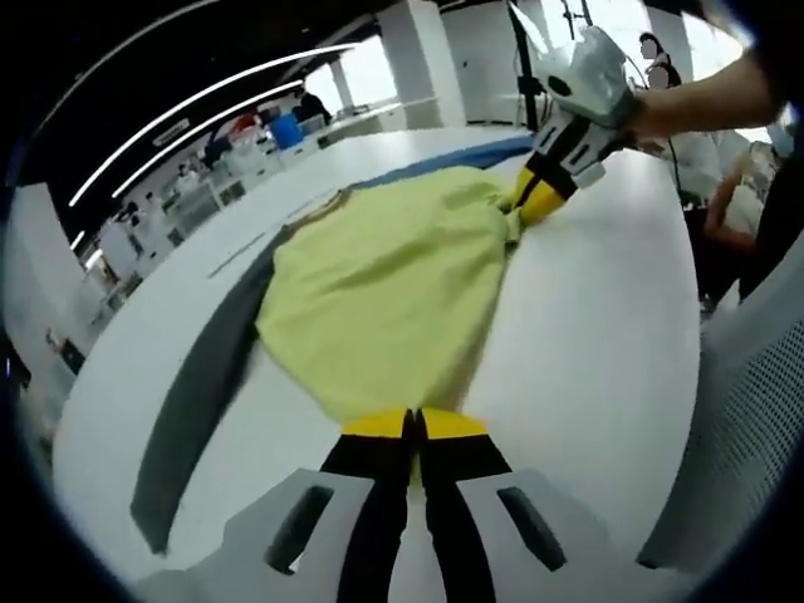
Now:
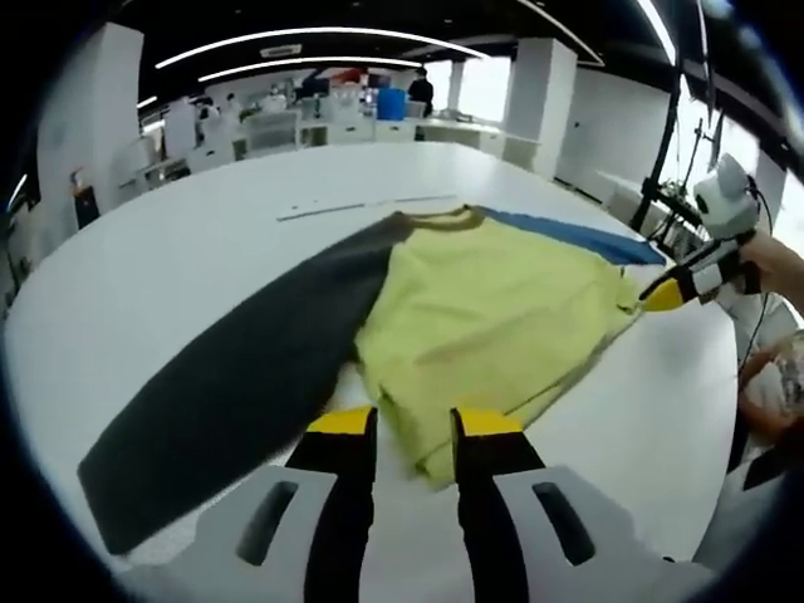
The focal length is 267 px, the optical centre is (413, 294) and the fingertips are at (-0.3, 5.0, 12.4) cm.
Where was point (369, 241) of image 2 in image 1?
[264, 258]
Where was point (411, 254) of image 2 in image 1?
[288, 249]
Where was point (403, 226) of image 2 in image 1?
[288, 233]
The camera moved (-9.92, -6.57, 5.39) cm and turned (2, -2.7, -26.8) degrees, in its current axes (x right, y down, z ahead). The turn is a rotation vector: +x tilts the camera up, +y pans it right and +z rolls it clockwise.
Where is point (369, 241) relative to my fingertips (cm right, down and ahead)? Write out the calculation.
Match in image 1: (264, 258)
Lens distortion: too large to triangulate
Estimated depth ≈ 28.4 cm
Right of the camera = (x - centre x) * depth / focal length = (369 - 413) * 28.4 / 267 = -4.7 cm
Down from the camera = (y - centre y) * depth / focal length = (241 - 294) * 28.4 / 267 = -5.6 cm
Offset = (right, down, depth) - fingertips = (-4.7, -5.6, 28.4) - (-0.3, 5.0, 12.4) = (-4.4, -10.6, 16.0) cm
Would the fingertips close on that exact spot? no
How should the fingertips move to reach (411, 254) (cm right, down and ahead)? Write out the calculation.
Match in image 1: (288, 249)
Lens distortion: too large to triangulate
Estimated depth ≈ 25.4 cm
Right of the camera = (x - centre x) * depth / focal length = (411 - 413) * 25.4 / 267 = -0.2 cm
Down from the camera = (y - centre y) * depth / focal length = (254 - 294) * 25.4 / 267 = -3.8 cm
Offset = (right, down, depth) - fingertips = (-0.2, -3.8, 25.4) - (-0.3, 5.0, 12.4) = (0.1, -8.8, 13.0) cm
Would the fingertips close on that exact spot? no
